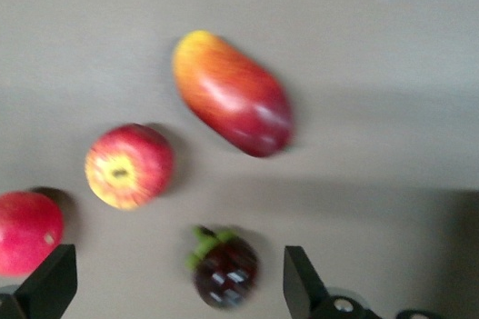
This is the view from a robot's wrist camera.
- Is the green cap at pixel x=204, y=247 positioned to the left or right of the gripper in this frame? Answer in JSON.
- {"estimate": "right"}
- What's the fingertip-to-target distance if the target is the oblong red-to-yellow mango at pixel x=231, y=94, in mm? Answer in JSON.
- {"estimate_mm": 139}
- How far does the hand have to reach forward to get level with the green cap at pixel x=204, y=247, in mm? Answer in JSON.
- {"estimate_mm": 139}
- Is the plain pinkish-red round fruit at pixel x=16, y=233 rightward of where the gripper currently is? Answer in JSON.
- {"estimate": false}
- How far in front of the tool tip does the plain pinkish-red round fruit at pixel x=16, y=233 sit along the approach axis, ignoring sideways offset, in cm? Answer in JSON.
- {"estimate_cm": 13.5}
